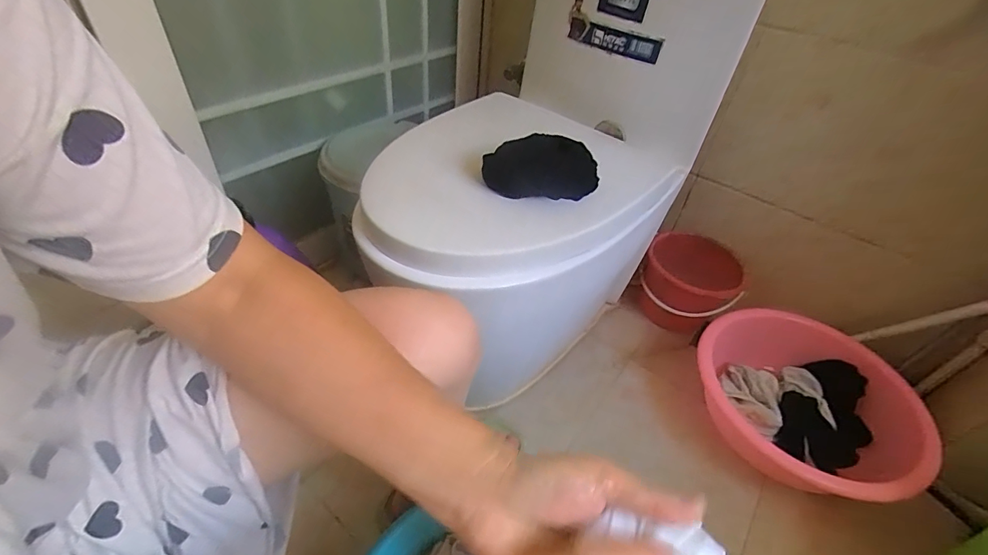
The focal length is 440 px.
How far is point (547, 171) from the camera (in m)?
0.559
